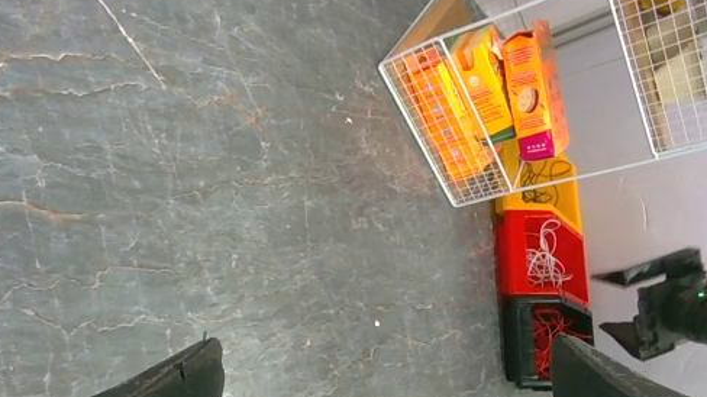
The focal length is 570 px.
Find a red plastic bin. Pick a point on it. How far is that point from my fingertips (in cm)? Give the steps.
Where the fingertips would meet: pixel (383, 355), depth ≈ 14.9 cm
Red plastic bin: pixel (520, 235), depth ≈ 78.0 cm
Ahead = object depth − fingertip depth = 78.0 − 14.9 = 63.1 cm
Right of the fingertips ≈ 17.8 cm
Down from the fingertips ≈ -8.2 cm
Total distance = √(ahead² + right² + down²) = √(63.1² + 17.8² + (-8.2)²) = 66.1 cm
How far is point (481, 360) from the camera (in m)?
0.71
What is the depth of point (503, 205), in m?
0.79
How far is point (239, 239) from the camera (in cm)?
42.3
